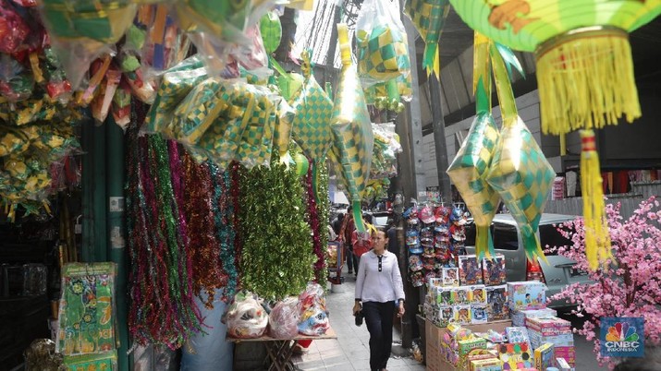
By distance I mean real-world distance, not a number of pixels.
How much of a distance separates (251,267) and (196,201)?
1.40 feet

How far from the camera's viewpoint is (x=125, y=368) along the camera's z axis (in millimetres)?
2182

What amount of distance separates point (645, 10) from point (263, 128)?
1086mm

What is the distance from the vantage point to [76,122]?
6.05 ft

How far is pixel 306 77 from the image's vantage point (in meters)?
1.92

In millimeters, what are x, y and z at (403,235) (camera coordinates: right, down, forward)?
(925, 638, 5484)

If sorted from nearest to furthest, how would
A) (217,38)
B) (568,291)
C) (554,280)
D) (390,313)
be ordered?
1. (217,38)
2. (568,291)
3. (390,313)
4. (554,280)

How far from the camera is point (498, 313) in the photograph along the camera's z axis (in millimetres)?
4219

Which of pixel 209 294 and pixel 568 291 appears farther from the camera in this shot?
pixel 568 291

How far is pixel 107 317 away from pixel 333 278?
295 inches

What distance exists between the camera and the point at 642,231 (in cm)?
278

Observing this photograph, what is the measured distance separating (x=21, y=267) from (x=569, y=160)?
1189 centimetres

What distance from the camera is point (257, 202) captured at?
6.91 feet

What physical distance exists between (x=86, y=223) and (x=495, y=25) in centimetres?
206

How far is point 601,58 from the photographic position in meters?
0.77

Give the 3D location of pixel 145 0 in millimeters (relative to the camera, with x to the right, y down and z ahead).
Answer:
(-340, -341, 796)

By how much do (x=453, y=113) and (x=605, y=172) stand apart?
6.34m

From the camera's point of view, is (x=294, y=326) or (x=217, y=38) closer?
(x=217, y=38)

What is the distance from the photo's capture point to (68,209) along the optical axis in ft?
9.86

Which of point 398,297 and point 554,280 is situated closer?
point 398,297

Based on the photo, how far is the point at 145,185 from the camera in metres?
2.02

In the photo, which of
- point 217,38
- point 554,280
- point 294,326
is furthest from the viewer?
point 554,280

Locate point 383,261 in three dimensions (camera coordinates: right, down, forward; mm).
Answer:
(565, 817, 4641)
